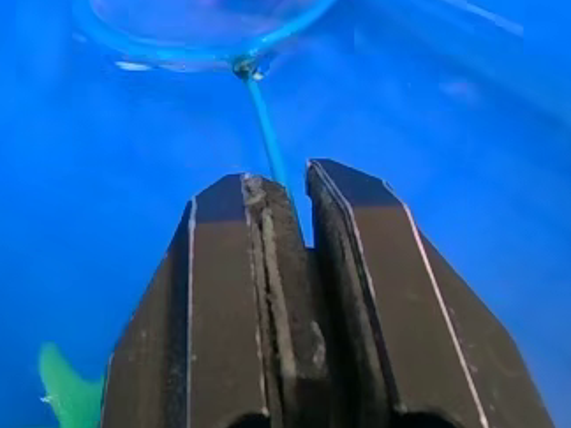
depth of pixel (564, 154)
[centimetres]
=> about 16.6 centimetres
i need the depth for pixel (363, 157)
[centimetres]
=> about 16.6 centimetres
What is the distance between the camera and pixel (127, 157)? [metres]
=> about 0.165 metres
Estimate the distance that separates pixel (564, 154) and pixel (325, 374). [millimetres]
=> about 124 millimetres
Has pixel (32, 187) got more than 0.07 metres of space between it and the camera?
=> yes
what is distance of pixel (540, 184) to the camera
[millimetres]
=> about 163 millimetres
